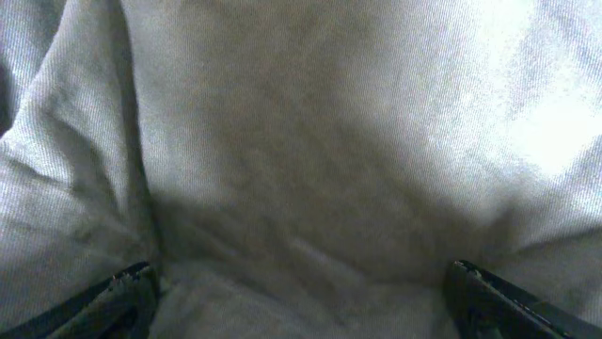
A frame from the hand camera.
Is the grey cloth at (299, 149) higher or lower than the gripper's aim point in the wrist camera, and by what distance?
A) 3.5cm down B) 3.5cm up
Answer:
B
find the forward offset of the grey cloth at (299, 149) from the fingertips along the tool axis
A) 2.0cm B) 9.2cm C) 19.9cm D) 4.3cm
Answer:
A
